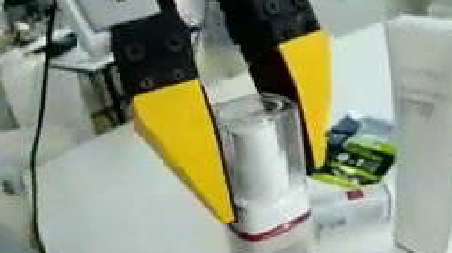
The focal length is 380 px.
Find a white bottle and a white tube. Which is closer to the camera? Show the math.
White bottle: at (258, 127), depth ≈ 11.7 cm
White tube: at (433, 56), depth ≈ 18.3 cm
Compare the depths: 11.7 < 18.3
Closer to the camera: white bottle
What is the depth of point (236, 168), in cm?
12.1
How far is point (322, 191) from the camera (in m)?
0.388
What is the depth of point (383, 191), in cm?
32.2
